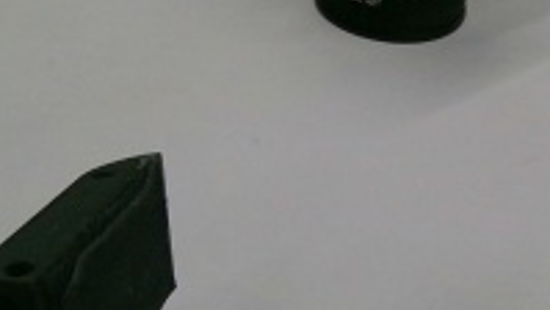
Compare the depth of the surface at column 388, row 134 and the surface at column 410, row 4; which is closer to the camera?

The surface at column 388, row 134.

How much larger is the depth of the surface at column 125, row 20 than that of the surface at column 482, row 170, in mm? A rough figure will do.

83 mm.

Next: the surface at column 391, row 181 or the surface at column 451, row 286, which is closer to the camera?

The surface at column 451, row 286.

